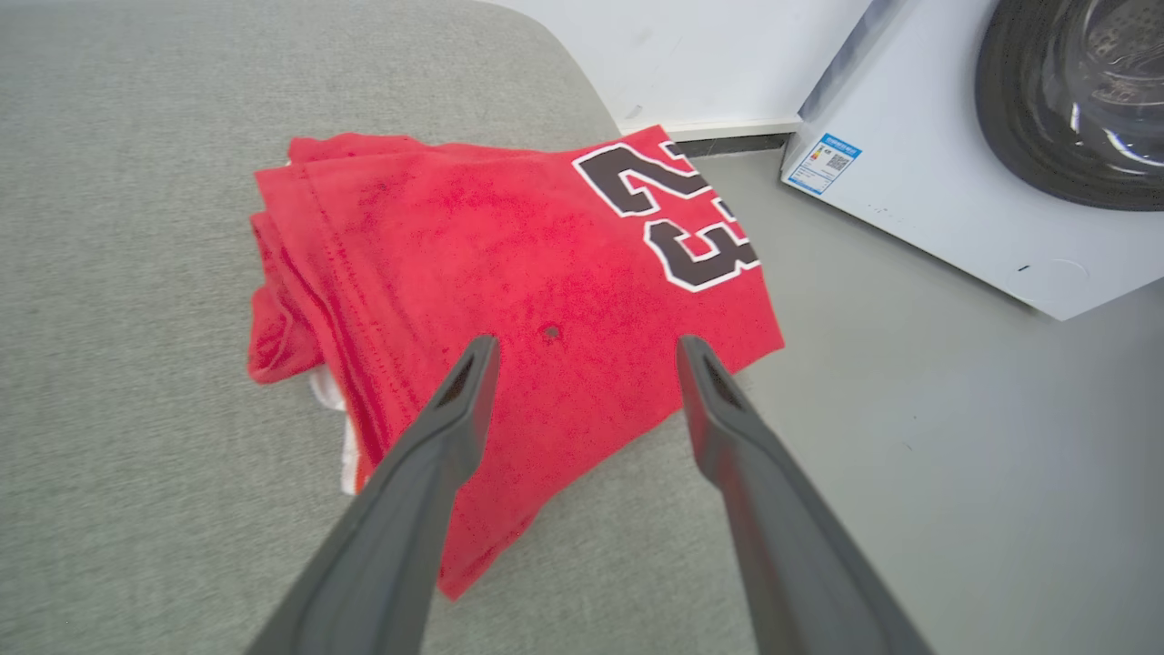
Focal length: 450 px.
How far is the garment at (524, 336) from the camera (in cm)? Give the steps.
Physical size ≈ 18.7 cm
Endpoints: (368, 135), (614, 453)
Size in the image = √((614 - 368)² + (453 - 135)²) = 402 px
Distance = focal length × physical size / size in the image = 450 × 18.7 / 402 = 20.9 cm
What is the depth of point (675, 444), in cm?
20.4
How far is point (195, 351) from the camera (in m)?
0.17
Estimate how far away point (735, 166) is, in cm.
86.5
